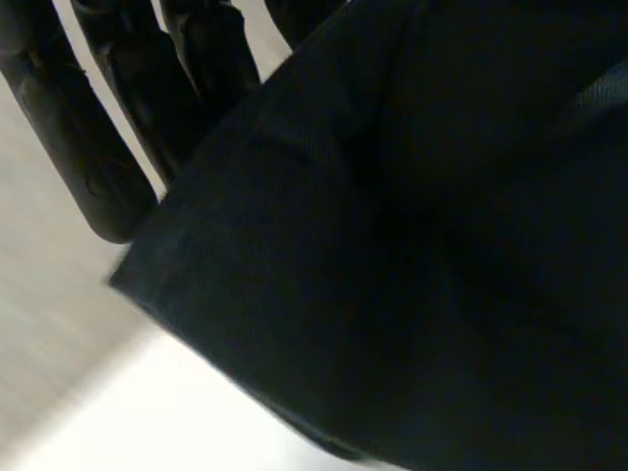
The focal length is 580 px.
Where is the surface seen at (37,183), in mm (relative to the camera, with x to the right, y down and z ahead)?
(-229, -43, 460)

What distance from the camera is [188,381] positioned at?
37.9 centimetres

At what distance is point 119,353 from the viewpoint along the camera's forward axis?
0.502m

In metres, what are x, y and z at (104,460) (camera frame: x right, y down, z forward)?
(-0.135, 0.145, 0.362)

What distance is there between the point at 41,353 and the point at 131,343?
75 millimetres

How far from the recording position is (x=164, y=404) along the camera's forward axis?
372 mm

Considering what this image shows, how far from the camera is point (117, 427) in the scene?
15.22 inches

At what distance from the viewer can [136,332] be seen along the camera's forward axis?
51.1 centimetres

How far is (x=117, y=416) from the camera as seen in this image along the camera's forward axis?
40.2 centimetres

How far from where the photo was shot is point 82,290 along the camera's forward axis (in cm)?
48.6

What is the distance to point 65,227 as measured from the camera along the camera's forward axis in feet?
1.554

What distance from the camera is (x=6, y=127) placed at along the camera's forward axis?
44.5 cm

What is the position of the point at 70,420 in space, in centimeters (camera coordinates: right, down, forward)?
(-19.5, 14.9, 44.7)
